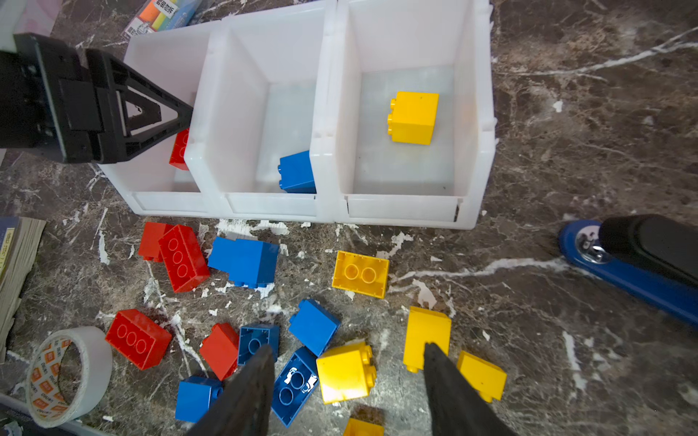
[request] Scanning the image column by column from left to right, which do you reach first, the yellow square lego at (345,373) or the blue stapler?
[reply] the yellow square lego
[request] If x runs from the photo's left edge rightward, is the blue stapler's x minus the yellow square lego at (345,373)'s x positive?
[reply] yes
